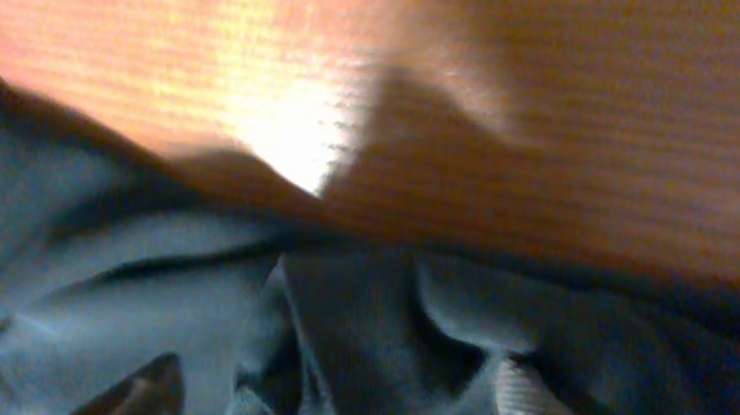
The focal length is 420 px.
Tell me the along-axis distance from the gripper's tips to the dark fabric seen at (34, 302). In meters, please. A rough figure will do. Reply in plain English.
Looking down the gripper's axis, the fingertips are behind the dark fabric seen at (34, 302) by 0.04 meters.
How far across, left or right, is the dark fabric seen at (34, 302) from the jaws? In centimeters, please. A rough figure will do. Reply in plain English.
In the left-right direction, the dark fabric seen at (34, 302) is displaced from the claw by 10 centimeters left.
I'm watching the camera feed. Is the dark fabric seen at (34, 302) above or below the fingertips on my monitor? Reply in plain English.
In the photo, the dark fabric seen at (34, 302) is above the fingertips.
